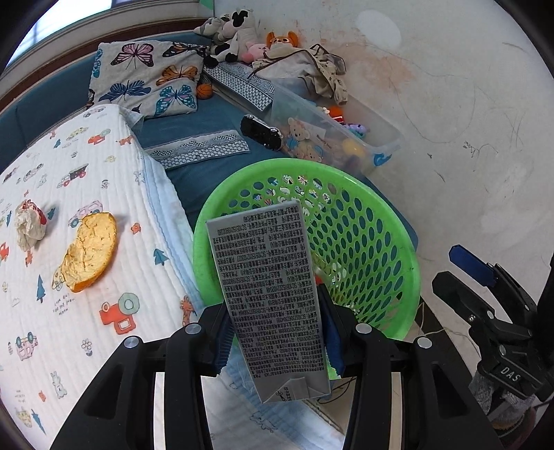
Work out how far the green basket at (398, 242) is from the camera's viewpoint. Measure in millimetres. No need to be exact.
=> 264
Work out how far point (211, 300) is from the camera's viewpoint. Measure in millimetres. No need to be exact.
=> 163
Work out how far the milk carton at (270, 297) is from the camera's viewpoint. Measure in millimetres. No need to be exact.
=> 89
